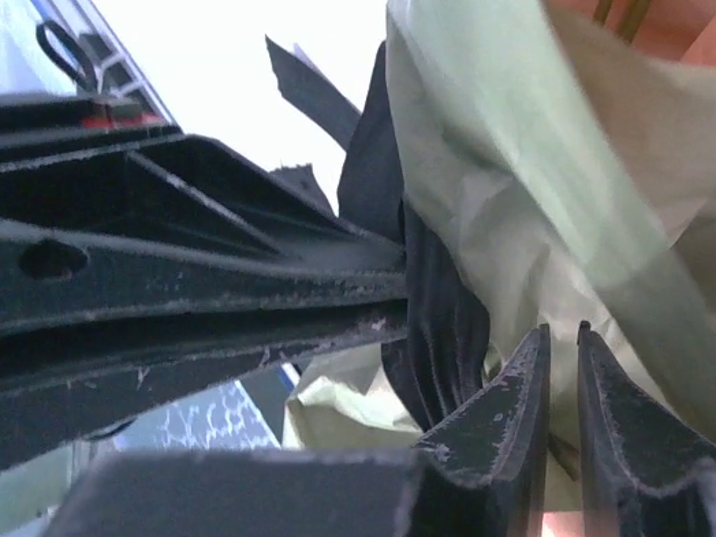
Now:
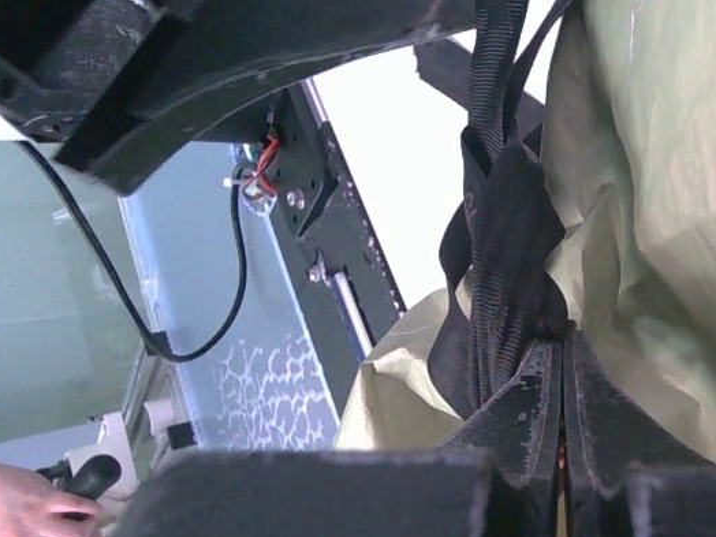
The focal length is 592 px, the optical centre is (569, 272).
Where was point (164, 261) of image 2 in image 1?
hidden
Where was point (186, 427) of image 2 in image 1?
hidden
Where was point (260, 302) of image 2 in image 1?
hidden
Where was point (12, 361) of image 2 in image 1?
out of view
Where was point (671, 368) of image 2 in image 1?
hidden
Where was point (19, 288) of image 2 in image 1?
out of view
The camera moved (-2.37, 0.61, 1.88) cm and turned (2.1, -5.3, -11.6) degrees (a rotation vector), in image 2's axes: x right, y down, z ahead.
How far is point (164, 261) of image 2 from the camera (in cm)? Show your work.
In image 1: hidden, so can't triangulate
Depth ≈ 70.2 cm
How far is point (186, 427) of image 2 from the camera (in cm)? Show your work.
In image 1: hidden, so can't triangulate
Depth ≈ 68.9 cm
